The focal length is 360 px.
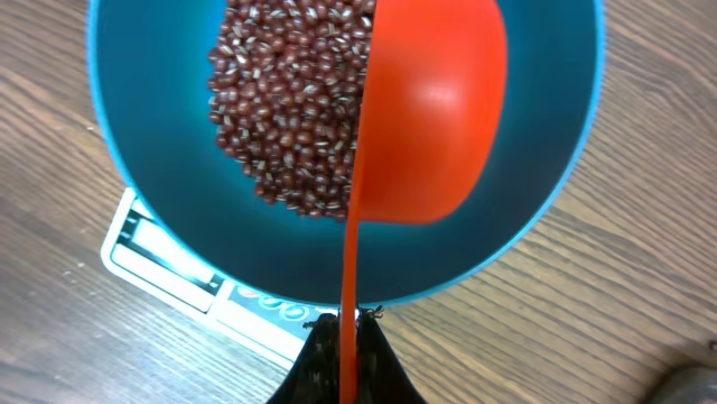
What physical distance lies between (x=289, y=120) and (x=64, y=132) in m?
0.162

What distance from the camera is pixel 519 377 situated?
0.238m

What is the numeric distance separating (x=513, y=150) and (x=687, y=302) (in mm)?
192

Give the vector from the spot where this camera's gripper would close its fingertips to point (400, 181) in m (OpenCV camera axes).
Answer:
(0.020, -0.043, 0.065)

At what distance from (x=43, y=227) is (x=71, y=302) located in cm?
5.2

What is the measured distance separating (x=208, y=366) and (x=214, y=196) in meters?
0.147

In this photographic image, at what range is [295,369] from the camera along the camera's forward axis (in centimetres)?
6.6

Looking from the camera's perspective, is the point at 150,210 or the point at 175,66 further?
the point at 175,66

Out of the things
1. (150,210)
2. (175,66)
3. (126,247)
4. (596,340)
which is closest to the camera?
(150,210)

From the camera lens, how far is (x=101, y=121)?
12.1 cm

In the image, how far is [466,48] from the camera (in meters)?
0.154

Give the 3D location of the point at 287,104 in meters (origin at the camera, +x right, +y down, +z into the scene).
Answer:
(-0.030, -0.042, 0.160)

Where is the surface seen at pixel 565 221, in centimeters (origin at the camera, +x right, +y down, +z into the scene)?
(13.1, 1.3, 22.5)

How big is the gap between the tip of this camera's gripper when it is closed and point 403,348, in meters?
0.158

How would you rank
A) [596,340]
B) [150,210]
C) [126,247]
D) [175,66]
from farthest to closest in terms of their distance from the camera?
1. [596,340]
2. [126,247]
3. [175,66]
4. [150,210]

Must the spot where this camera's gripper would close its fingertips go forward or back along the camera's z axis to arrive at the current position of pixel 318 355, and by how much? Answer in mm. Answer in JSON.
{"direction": "back", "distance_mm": 25}

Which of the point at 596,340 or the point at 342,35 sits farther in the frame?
the point at 596,340

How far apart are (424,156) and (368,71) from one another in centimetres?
4.4

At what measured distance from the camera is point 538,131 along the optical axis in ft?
0.444

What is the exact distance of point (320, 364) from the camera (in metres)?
0.066

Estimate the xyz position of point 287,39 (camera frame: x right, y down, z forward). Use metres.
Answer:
(-0.030, -0.070, 0.159)

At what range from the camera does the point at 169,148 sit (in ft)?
0.471

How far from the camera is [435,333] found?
23.5cm

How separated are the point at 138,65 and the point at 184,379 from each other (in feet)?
0.668

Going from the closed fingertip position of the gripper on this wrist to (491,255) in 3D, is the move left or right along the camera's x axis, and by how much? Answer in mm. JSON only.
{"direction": "right", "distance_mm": 46}

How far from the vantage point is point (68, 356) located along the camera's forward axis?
24.0 cm

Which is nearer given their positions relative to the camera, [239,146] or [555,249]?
[239,146]
